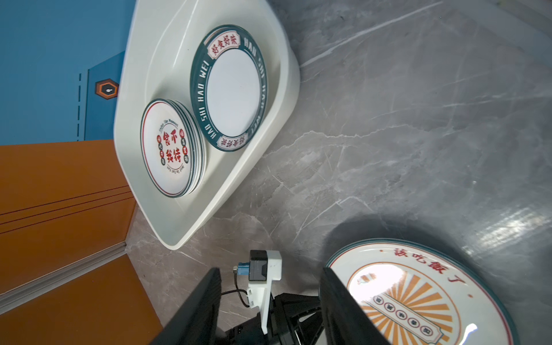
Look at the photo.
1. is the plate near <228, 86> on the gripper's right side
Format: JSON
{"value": false}
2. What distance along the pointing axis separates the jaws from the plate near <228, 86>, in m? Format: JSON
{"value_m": 0.299}
